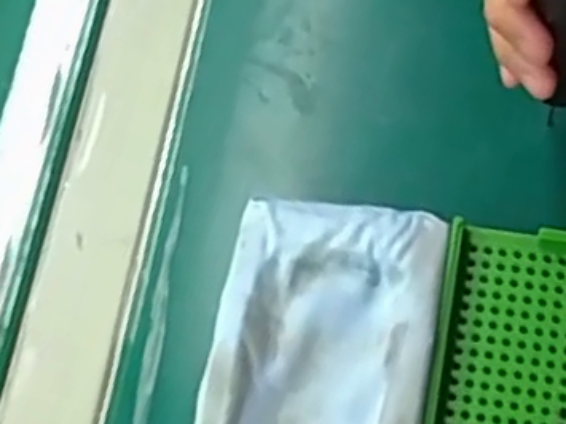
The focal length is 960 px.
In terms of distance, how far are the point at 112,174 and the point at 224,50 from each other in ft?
0.24

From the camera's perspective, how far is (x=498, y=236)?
37.5cm

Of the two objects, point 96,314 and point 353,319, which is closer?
point 353,319

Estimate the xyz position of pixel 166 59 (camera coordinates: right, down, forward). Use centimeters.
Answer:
(-5.0, -6.8, 43.8)

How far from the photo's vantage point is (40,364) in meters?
0.40

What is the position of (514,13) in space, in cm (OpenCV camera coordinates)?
(7.6, -6.5, 30.7)

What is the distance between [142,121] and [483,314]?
172mm

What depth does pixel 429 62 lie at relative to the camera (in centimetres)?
42.1

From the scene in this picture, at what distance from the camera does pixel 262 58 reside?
43.7 centimetres

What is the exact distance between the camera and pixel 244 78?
43.3 centimetres

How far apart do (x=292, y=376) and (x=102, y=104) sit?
0.15m

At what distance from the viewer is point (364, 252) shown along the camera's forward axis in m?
0.37

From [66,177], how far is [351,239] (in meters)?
0.13

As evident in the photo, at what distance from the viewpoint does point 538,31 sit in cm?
30.8

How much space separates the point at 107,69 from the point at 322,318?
0.15 metres

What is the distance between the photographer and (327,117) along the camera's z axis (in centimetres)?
42.1

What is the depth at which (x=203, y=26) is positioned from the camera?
440mm

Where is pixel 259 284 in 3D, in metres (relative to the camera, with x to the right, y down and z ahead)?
(-0.008, 0.028, 0.370)

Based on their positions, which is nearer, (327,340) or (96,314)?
(327,340)

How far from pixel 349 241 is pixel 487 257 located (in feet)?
0.18
